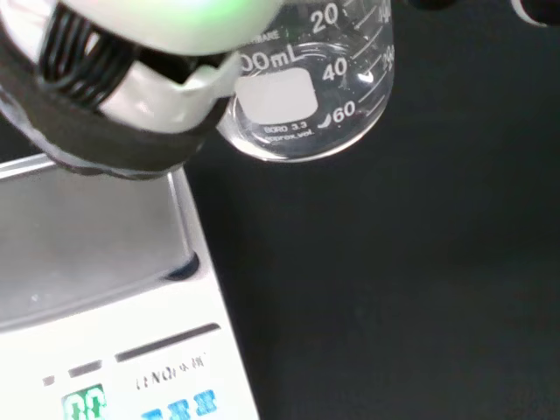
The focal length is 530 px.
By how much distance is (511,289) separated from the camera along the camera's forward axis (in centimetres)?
39.1

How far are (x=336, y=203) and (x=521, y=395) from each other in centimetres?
20.6

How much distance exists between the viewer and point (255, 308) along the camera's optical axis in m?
0.399

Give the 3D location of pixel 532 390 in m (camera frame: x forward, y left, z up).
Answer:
(0.339, -0.157, -0.113)

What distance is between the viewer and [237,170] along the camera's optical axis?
1.668 feet

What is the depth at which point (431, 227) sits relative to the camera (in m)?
0.438

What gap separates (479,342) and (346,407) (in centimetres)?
10.2

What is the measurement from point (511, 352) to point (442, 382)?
2.08 inches

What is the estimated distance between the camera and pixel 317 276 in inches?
16.33

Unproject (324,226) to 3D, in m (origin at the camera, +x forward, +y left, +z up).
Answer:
(0.450, -0.035, -0.013)

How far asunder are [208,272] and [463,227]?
0.207 metres

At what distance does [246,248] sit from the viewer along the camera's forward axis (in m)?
0.440

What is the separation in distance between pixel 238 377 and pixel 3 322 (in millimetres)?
172

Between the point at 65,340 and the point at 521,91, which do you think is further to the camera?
the point at 521,91

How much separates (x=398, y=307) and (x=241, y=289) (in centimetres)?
11.9

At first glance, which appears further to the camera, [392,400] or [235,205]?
[235,205]

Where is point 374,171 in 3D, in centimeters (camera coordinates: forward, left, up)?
(49.0, -8.4, 3.6)

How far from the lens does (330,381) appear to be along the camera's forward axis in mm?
355

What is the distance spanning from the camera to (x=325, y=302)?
15.63 inches

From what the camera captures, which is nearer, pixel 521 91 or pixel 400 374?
pixel 400 374

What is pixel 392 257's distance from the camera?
420mm
